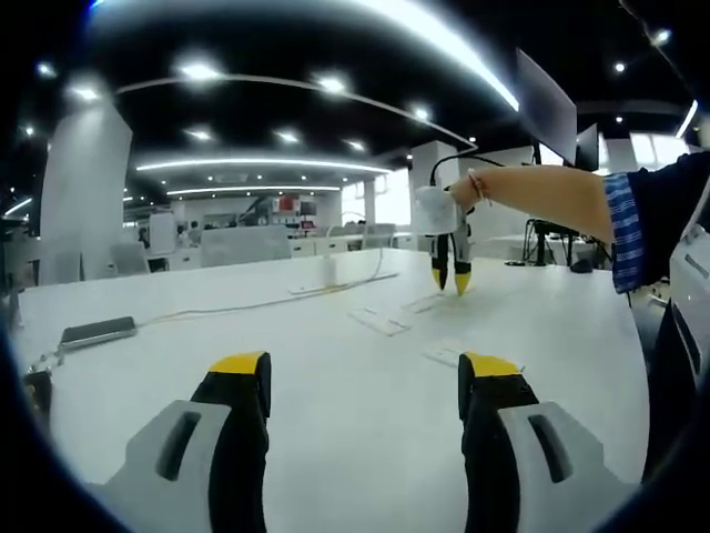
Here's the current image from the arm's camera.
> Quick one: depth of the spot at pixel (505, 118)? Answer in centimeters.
roughly 291.0 centimeters
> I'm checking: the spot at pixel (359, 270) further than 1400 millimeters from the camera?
no
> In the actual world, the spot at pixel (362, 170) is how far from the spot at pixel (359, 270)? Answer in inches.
roughly 212.2 inches
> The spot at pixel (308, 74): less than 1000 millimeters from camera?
no
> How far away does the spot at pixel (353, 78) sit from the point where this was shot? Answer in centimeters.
roughly 236.4 centimeters
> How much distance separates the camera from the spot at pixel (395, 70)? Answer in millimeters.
roughly 2202 millimeters
